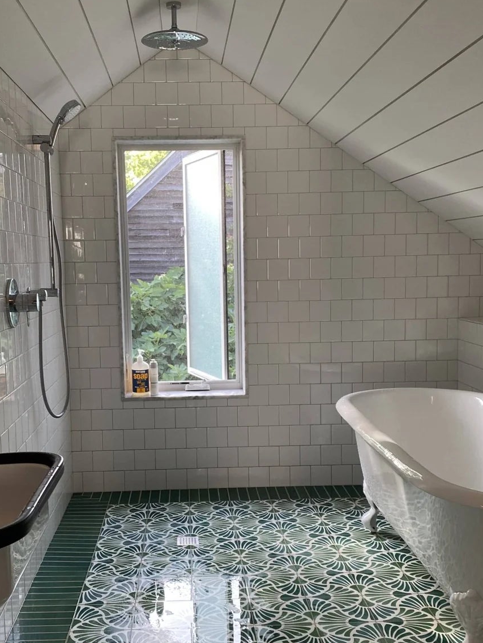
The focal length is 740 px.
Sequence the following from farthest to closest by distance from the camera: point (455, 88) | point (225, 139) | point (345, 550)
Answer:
point (225, 139), point (345, 550), point (455, 88)

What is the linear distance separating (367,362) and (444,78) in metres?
2.22

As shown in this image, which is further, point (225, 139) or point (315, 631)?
point (225, 139)

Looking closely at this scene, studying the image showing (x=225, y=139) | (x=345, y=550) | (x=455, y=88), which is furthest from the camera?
(x=225, y=139)

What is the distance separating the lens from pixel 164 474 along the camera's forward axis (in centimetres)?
453

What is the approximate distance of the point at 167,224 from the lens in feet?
15.1

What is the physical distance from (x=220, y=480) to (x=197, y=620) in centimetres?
161

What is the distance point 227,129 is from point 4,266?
186cm

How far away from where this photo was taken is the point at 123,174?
14.6ft

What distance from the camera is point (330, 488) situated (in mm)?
4568

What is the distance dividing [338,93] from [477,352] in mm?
1731

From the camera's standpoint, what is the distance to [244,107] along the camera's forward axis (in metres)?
4.38

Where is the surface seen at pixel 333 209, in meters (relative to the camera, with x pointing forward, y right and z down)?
(4.45, 0.55, -0.67)

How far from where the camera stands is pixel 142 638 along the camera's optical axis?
2821 millimetres

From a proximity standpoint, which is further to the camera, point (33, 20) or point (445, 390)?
point (445, 390)

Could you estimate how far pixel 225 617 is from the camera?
298 cm

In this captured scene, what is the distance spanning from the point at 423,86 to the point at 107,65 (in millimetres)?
1786

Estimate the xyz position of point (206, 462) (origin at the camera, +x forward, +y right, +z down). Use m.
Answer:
(4.53, -0.21, 0.87)

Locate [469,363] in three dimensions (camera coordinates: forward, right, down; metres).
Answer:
(4.42, 1.34, 0.25)

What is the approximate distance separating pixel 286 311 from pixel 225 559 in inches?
61.9

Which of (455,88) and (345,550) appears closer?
(455,88)

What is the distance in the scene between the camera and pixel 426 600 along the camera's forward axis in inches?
124

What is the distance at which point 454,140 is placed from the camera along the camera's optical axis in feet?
10.3
